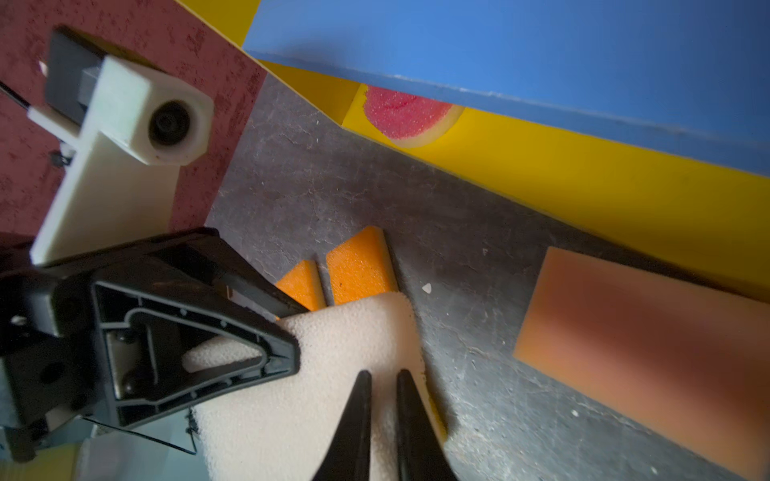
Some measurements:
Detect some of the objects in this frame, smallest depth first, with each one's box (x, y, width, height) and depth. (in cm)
blue panel: [243, 0, 527, 175], 6.4 cm
pink sponge block: [364, 86, 100, 62], 23.9 cm
orange sponge: [326, 226, 73, 79], 27.2 cm

